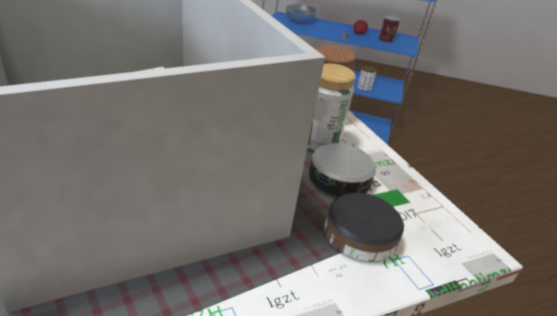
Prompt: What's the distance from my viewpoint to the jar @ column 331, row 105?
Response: 0.600 m

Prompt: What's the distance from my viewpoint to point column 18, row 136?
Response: 0.290 m

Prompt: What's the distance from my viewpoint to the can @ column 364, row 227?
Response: 0.482 m

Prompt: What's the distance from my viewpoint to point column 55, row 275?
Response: 0.377 m

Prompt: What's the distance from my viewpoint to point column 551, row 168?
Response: 2.385 m

